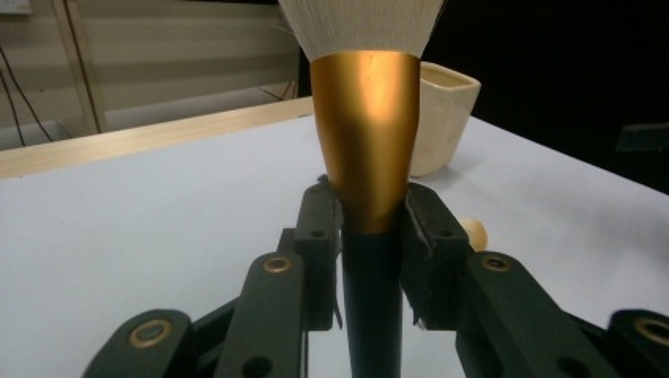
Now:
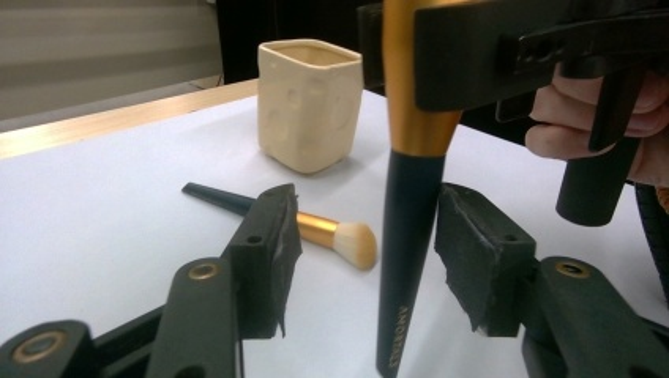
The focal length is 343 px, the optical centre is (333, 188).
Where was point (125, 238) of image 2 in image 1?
[285, 213]
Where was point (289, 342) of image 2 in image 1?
hidden
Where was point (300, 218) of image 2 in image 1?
hidden
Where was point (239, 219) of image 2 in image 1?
hidden
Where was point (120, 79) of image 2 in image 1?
[206, 80]
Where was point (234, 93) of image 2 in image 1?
hidden
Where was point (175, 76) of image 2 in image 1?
[252, 80]
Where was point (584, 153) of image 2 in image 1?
out of view
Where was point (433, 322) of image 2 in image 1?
hidden
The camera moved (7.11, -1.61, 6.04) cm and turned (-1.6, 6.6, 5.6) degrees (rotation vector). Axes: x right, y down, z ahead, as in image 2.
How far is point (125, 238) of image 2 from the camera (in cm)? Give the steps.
Match in image 1: (285, 213)
Lens distortion: small
Without the rotation = (285, 213) rotated by (1.6, -6.6, -5.6) degrees = (246, 210)
Shift in x = 246 - 125 = 121 px
Pixels from centre = 246 - 333 = -87 px
Depth = (focal length × move right - pixels from centre × move ahead) / shift = (343 × 7.11 - (-87) × 6.04) / 121 = (2438.73 - (-525.48)) / 121 = 2964.21 / 121 = 24.5 cm
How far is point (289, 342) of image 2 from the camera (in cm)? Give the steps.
Match in image 1: hidden, so can't triangulate
Depth ≈ 19.4 cm
